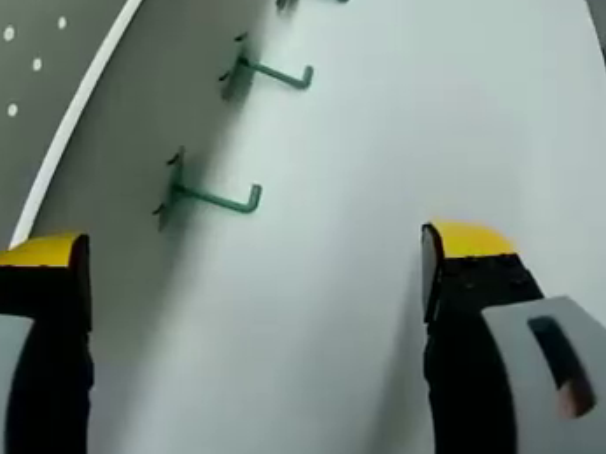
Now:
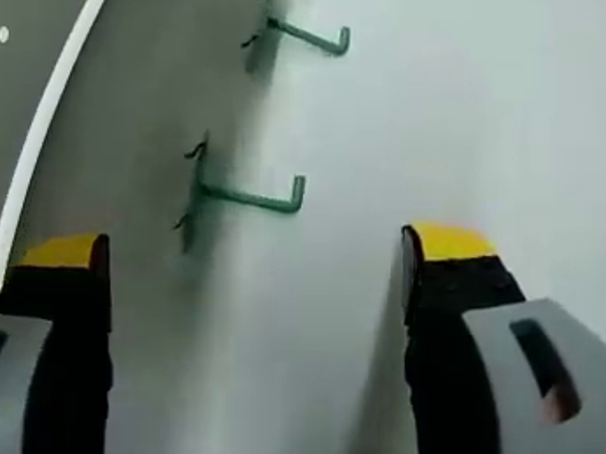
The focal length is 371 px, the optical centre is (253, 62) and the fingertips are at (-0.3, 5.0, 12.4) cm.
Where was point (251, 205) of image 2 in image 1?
[216, 204]
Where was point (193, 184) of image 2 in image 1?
[170, 183]
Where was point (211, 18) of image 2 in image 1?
[198, 52]
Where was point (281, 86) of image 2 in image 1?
[251, 113]
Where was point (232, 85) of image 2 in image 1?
[209, 108]
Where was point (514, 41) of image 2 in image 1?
[481, 74]
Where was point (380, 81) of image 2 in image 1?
[339, 111]
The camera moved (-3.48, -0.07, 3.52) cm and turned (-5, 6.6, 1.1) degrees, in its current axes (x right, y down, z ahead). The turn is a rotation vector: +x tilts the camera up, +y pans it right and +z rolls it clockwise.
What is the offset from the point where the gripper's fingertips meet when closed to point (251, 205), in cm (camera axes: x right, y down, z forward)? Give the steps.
Match in image 1: (216, 204)
Lens distortion: small
With the camera's turn undone = (216, 204) rotated by (5, -6.6, -1.1) degrees = (176, 171)
Parallax in x = 176 - 251 = -75 px
Pixels from centre = 176 - 253 = -77 px
Depth = (focal length × move right - pixels from centre × move ahead) / parallax = (371 × (-3.48) - (-77) × 3.52) / (-75) = (-1291.08 - (-271.04)) / (-75) = -1020.04 / (-75) = 13.6 cm
Right of the camera ≈ -0.1 cm
Down from the camera ≈ 5.5 cm
From the fingertips = (right, down, depth) - fingertips = (-0.1, 5.5, 13.6) - (-0.3, 5.0, 12.4) = (0.2, 0.5, 1.2) cm
Between the fingers? maybe
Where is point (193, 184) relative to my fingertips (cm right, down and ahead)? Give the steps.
Match in image 1: (170, 183)
Lens distortion: small
With the camera's turn undone = (170, 183) rotated by (5, -6.6, -1.1) degrees = (128, 153)
Parallax in x = 128 - 193 = -65 px
Pixels from centre = 128 - 253 = -125 px
Depth = (focal length × move right - pixels from centre × move ahead) / parallax = (371 × (-3.48) - (-125) × 3.52) / (-65) = (-1291.08 - (-440)) / (-65) = -851.08 / (-65) = 13.1 cm
Right of the camera ≈ -2.2 cm
Down from the camera ≈ 4.5 cm
From the fingertips = (right, down, depth) - fingertips = (-2.2, 4.5, 13.1) - (-0.3, 5.0, 12.4) = (-1.9, -0.5, 0.7) cm
Between the fingers? maybe
